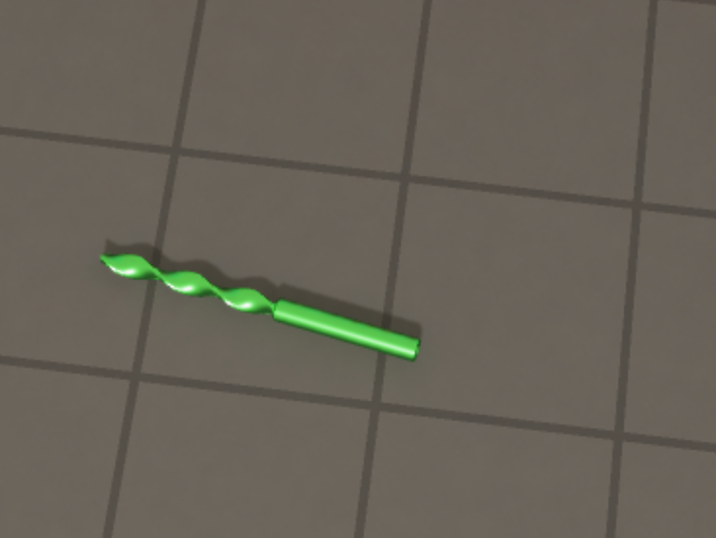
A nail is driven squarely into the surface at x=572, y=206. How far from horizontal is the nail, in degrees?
90
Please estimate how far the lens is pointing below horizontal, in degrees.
74
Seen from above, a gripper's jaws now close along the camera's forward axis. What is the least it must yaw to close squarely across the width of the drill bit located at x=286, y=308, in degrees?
17
